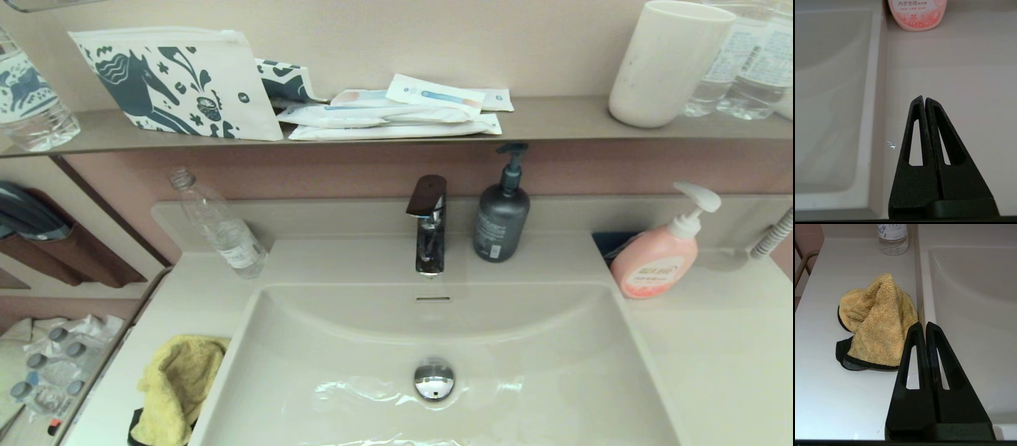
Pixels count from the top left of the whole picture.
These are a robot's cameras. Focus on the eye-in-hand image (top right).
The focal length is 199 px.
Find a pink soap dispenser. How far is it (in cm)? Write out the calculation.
Location: (915, 14)
Edges: (892, 15), (943, 15)
Apparent size = 943 − 892 = 51 px
Physical size ≈ 9.5 cm
Depth = focal length × physical size / apparent size = 199 × 9.5 / 51 = 37.1 cm
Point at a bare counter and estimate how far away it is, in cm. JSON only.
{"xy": [1006, 107], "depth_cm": 30.2}
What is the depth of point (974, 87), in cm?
32.4
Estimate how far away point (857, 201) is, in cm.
18.2
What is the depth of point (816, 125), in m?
0.344
